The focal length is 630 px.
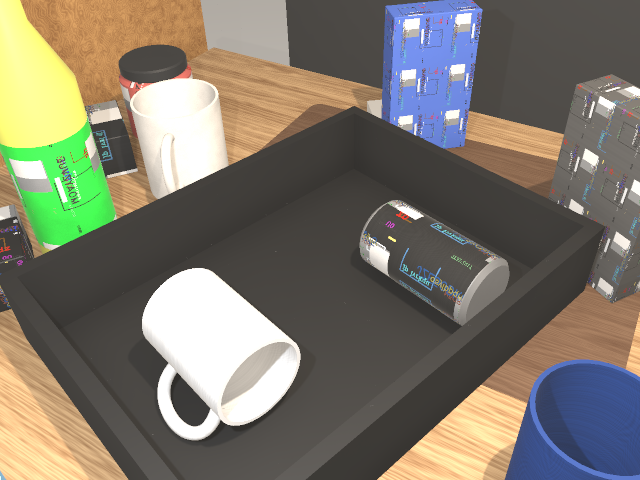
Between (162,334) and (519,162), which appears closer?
(162,334)

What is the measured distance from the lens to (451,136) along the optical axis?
0.761 m

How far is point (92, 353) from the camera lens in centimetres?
53.5

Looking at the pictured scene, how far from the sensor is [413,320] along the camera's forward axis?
21.76 inches

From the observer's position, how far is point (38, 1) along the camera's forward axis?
0.769m

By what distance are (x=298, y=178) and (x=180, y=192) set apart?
0.143m

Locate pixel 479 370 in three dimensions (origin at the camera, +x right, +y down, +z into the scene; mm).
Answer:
(122, 100, 483)

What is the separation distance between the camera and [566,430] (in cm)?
42.5

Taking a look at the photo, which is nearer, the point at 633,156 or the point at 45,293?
the point at 633,156

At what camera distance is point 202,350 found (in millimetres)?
432

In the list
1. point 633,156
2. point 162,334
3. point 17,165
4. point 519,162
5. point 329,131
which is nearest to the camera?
point 162,334

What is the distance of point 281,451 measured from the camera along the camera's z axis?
0.459 m

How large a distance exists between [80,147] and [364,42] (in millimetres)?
716

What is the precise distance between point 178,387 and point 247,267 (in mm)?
147

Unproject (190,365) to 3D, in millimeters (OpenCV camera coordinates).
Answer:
(-90, 87, 438)

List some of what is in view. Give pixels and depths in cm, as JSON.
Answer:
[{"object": "box", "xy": [430, 68], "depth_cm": 69.8}, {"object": "can", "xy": [433, 260], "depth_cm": 52.5}]

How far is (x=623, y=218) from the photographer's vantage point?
0.522 meters

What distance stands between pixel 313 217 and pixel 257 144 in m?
0.171
